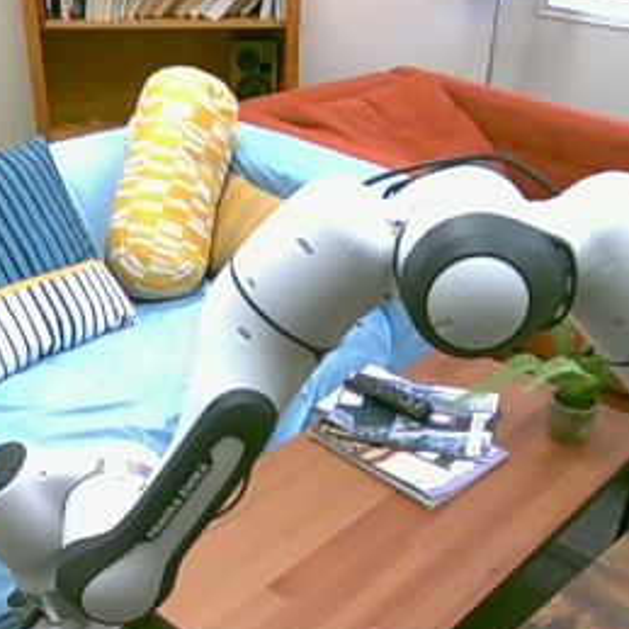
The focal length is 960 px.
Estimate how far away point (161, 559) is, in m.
0.802
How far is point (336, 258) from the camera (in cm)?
71.9
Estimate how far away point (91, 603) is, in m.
0.809
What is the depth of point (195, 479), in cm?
76.8
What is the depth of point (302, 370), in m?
0.777
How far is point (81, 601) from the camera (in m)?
0.810
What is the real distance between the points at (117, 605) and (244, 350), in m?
0.241
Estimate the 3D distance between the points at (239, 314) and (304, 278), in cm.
6.1
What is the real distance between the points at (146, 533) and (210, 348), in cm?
15.8
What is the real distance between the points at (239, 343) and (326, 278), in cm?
8.6
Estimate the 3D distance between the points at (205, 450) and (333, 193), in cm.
21.9
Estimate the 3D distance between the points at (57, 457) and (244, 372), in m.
0.217
